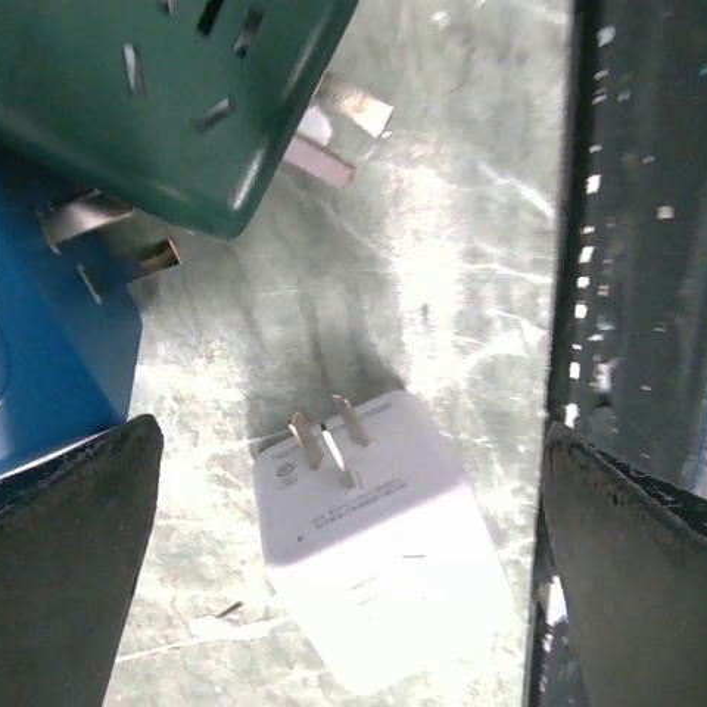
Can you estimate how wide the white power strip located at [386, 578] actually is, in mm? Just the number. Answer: 53
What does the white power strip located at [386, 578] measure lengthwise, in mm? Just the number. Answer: 75
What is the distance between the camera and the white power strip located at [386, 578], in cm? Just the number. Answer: 16.1
